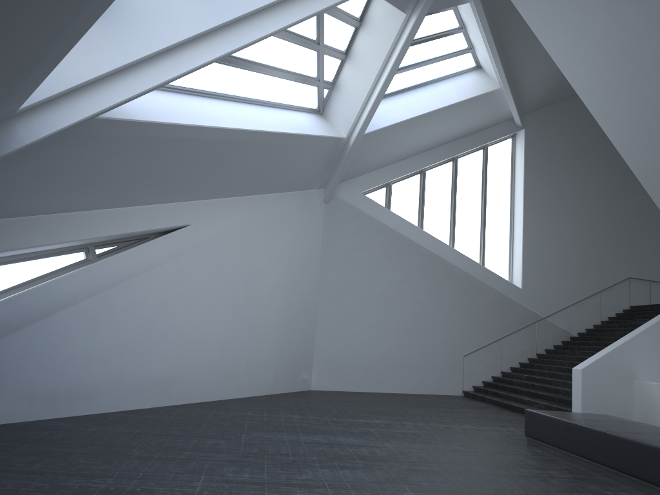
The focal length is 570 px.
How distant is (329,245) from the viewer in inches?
682

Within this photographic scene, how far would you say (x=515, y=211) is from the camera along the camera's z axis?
2079 cm

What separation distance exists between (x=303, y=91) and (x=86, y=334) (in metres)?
8.08

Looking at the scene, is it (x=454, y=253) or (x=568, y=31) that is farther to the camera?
(x=454, y=253)

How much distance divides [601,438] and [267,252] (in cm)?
891

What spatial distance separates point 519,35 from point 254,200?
9.08 m

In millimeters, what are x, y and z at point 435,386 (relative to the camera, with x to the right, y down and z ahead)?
(3348, 4413, 18158)

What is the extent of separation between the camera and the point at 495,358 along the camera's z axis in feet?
63.0

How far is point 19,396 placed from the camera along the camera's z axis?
27.0 feet

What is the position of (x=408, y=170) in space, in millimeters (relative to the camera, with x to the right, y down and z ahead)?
(2588, -2524, 18732)

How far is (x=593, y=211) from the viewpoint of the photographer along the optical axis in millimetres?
21711

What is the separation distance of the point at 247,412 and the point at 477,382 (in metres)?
10.2

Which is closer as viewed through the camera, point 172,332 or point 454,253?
point 172,332

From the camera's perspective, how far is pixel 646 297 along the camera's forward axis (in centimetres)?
2227

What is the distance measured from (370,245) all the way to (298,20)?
9.39 meters

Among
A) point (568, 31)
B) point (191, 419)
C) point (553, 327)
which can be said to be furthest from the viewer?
point (553, 327)

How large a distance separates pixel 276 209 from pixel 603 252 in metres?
13.6

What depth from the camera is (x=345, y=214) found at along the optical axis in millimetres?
17653

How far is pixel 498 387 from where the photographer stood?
57.7ft

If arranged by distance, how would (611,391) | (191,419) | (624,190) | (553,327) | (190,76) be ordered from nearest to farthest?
(191,419), (190,76), (611,391), (553,327), (624,190)

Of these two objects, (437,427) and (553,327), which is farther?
(553,327)

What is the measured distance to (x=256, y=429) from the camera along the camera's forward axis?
9.11 metres

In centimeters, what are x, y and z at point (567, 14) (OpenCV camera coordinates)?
(465, -456, 1119)
